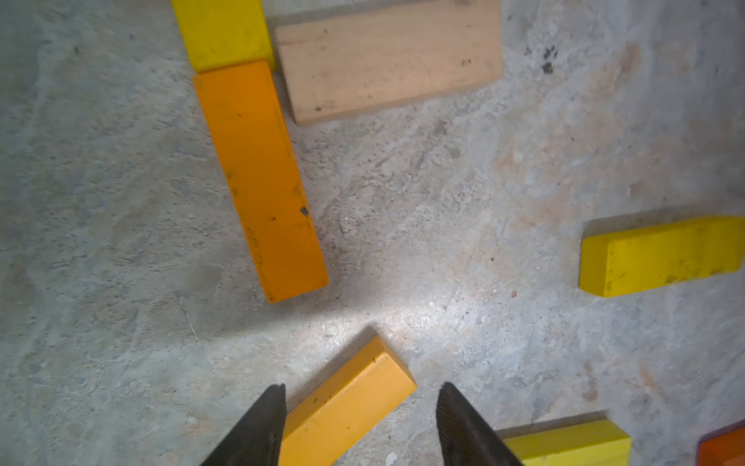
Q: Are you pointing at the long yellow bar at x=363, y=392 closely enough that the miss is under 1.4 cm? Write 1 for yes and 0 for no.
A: 0
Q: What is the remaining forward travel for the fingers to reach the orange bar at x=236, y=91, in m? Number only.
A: 0.048
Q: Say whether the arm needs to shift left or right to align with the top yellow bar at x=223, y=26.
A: left
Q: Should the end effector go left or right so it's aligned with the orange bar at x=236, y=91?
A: left
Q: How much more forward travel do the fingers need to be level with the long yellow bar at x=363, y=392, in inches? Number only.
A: 0.8
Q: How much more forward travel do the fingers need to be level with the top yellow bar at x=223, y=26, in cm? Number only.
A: 5.2
